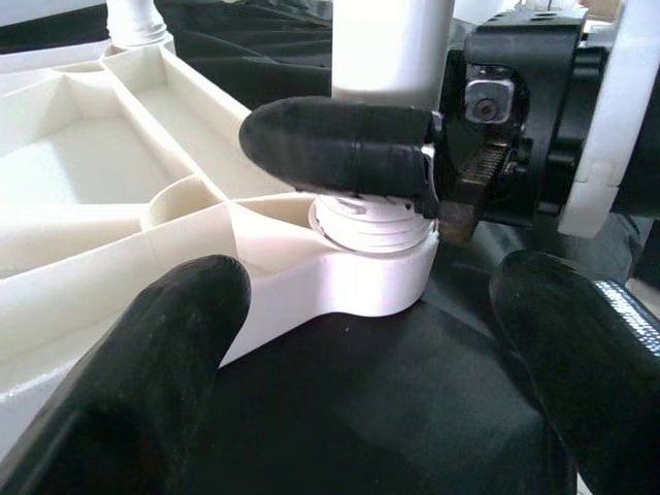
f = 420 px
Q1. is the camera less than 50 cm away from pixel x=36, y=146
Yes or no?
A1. Yes

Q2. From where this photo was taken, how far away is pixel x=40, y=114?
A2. 27 cm

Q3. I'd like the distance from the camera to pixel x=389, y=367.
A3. 16 cm

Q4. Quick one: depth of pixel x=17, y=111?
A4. 26 cm

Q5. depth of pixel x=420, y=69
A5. 12 cm

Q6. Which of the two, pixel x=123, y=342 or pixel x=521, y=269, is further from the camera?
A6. Pixel x=521, y=269

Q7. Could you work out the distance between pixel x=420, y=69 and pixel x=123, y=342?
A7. 10 cm

